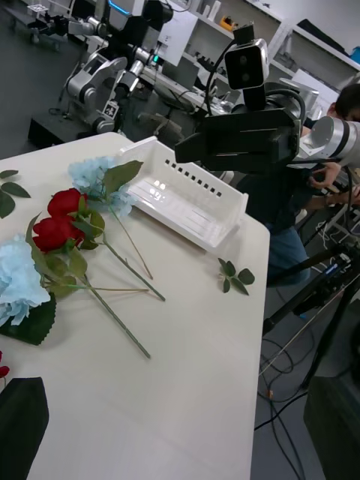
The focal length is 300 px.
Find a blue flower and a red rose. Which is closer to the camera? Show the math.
Blue flower: pixel (20, 286), depth ≈ 36.8 cm
Red rose: pixel (54, 232), depth ≈ 51.7 cm
Comparison: 36.8 < 51.7
Closer: blue flower
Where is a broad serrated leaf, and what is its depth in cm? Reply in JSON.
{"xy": [39, 322], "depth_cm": 40.0}
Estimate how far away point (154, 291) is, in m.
0.59
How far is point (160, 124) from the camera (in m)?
3.86
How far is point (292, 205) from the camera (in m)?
1.46
